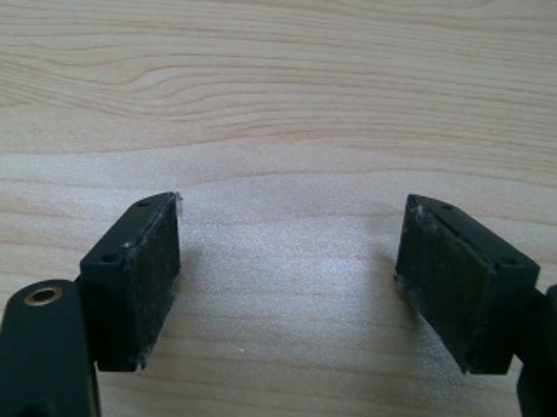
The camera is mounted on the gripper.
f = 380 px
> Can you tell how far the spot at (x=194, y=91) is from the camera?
around 138 mm
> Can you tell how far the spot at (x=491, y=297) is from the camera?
around 66 mm
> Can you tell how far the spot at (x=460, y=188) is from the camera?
around 125 mm
